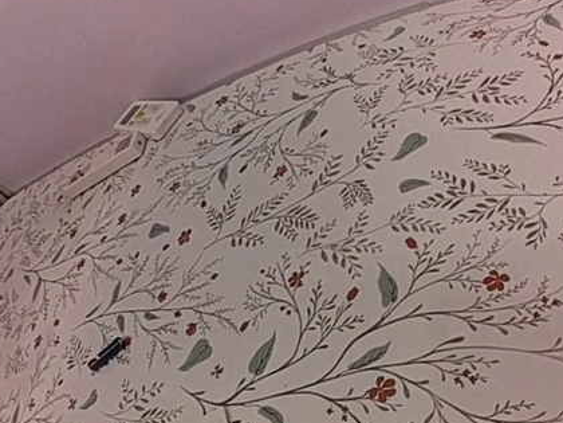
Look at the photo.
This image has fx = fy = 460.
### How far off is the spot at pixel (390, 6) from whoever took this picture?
19.1 inches

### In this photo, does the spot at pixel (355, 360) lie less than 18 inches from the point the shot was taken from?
yes

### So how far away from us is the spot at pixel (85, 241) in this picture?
20.8 inches

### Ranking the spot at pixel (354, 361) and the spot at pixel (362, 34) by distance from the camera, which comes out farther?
the spot at pixel (362, 34)

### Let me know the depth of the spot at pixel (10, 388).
17.7 inches

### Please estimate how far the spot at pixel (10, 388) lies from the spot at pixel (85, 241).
8.0 inches

